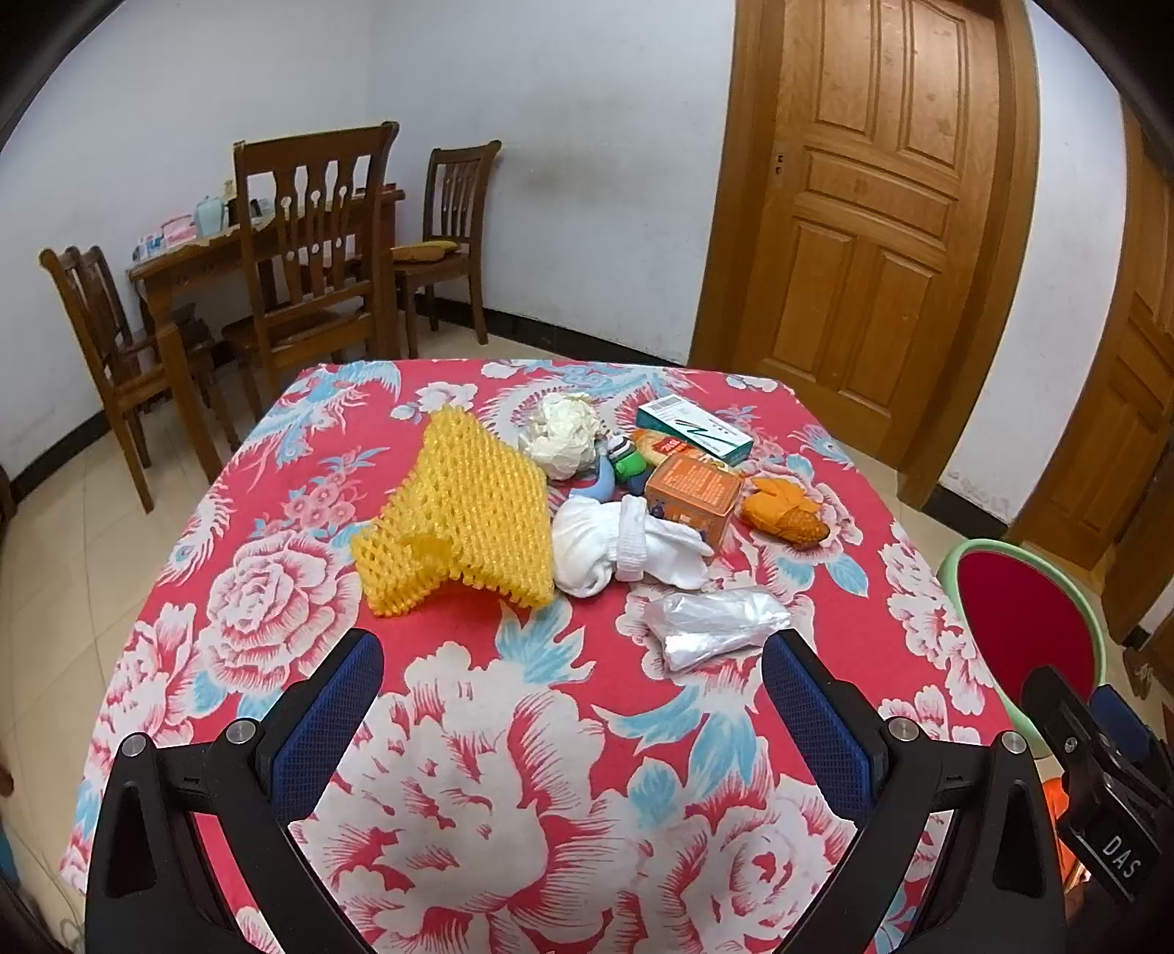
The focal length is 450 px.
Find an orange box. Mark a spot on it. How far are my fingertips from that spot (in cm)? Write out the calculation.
Where the fingertips would meet: at (575, 620), depth ≈ 13.1 cm
Orange box: at (687, 492), depth ≈ 24.8 cm
Forward = object depth - fingertip depth = 24.8 - 13.1 = 11.7 cm
Right of the fingertips ≈ 6.2 cm
Down from the fingertips ≈ -4.0 cm
Distance = sqrt(forward^2 + right^2 + down^2) = sqrt(11.7^2 + 6.2^2 + (-4.0)^2) = 13.8 cm
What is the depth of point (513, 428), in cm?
36.8
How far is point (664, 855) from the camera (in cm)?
14.1
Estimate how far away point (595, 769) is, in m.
0.171
